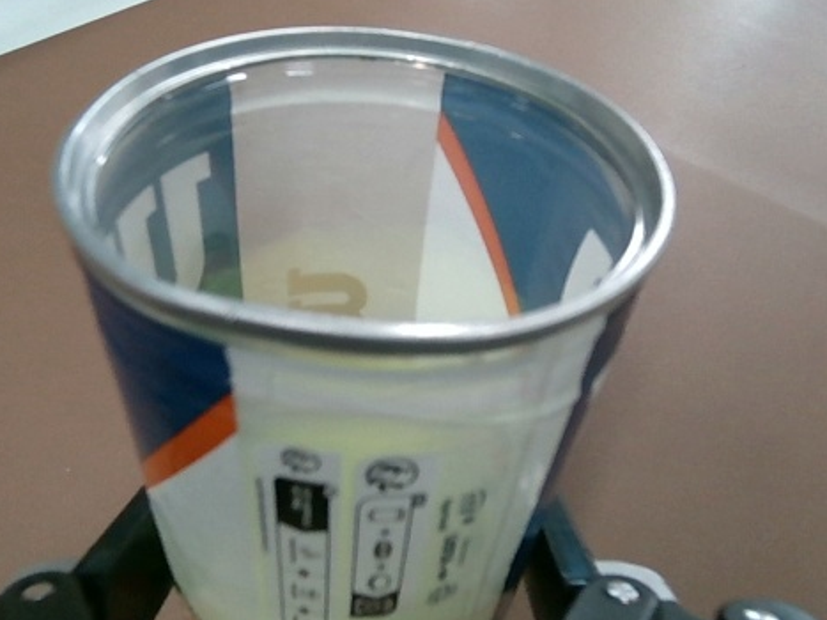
Prompt: Report fingertip-to-can range. Give it in cm.
Response: 10.0 cm

